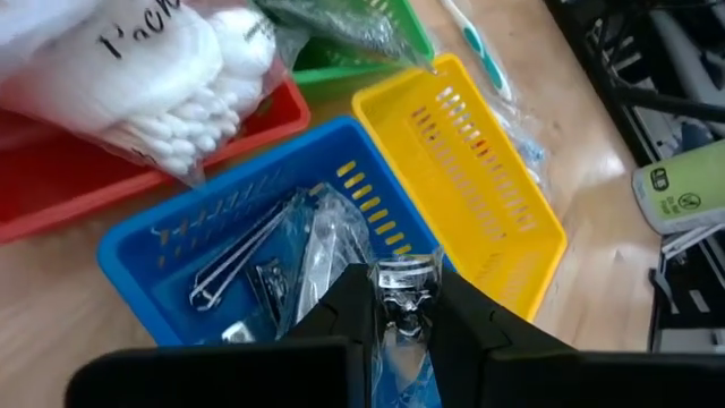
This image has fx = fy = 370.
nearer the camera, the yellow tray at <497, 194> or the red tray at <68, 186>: The red tray.
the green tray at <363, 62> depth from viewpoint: 17.2 centimeters.
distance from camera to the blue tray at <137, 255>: 11.3 centimeters.
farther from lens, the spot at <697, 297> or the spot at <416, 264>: The spot at <697, 297>.
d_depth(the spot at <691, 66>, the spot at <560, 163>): 43.1 centimeters.
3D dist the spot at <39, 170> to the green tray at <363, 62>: 13.8 centimeters.
